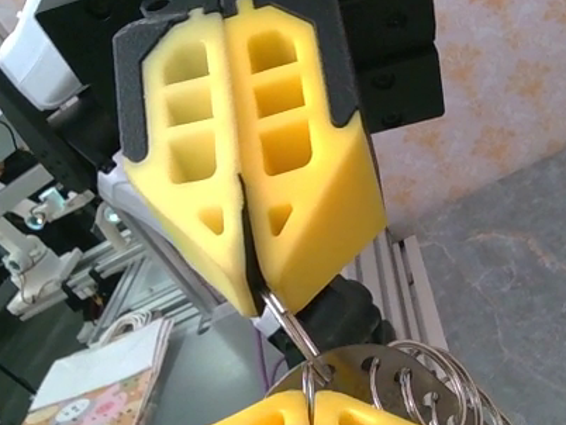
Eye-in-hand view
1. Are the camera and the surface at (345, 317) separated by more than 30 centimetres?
yep
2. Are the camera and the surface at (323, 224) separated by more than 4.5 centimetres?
yep
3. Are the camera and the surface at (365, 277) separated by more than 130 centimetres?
nope
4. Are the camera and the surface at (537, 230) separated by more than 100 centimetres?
nope
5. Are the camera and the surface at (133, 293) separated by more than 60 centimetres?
yep
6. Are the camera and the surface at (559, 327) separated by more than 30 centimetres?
yep
